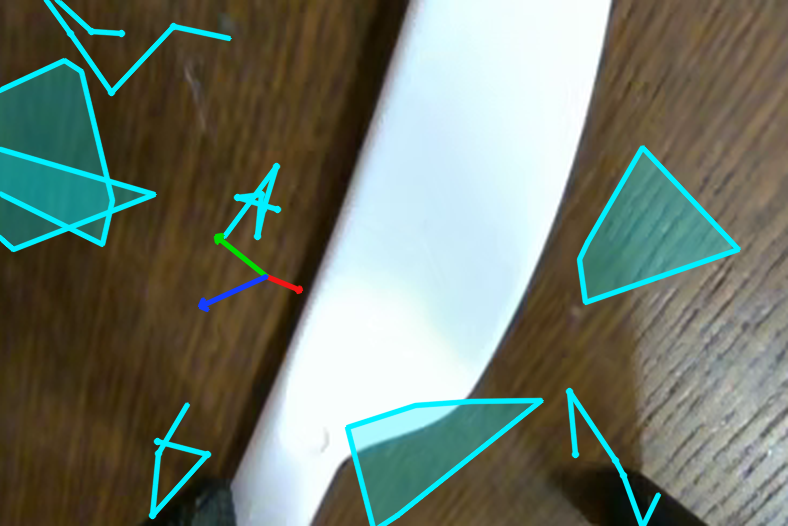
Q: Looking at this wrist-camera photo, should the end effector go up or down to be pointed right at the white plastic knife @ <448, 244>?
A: Up.
